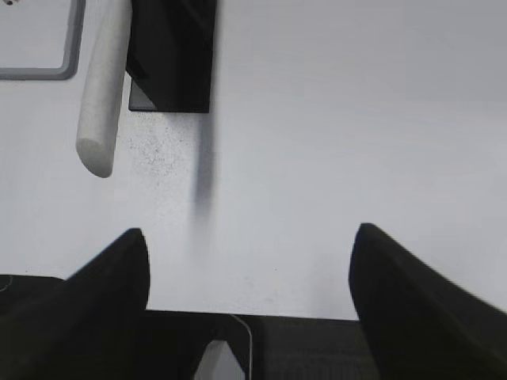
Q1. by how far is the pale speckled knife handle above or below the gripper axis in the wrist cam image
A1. up: 0.7 inches

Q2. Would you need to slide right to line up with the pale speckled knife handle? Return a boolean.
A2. false

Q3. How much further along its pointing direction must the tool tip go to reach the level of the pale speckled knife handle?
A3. 5.0 inches

